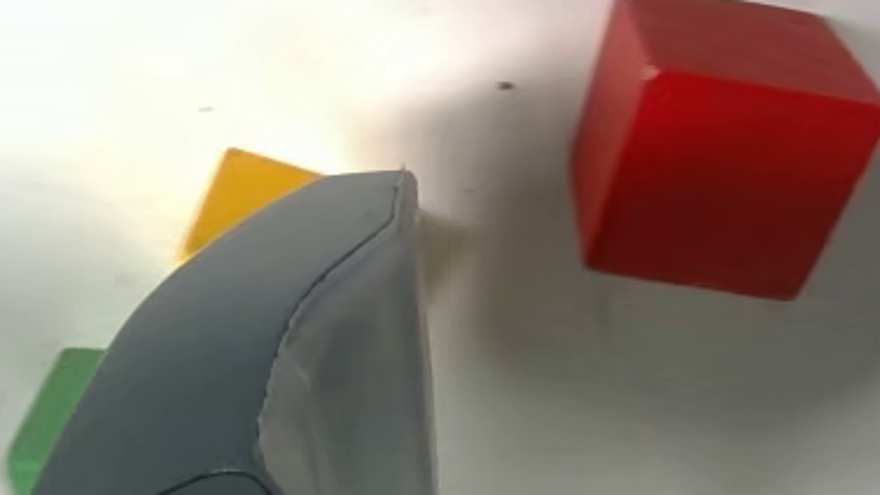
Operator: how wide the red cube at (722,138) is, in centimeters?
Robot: 5.1 cm
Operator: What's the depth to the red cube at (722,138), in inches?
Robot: 5.7 in
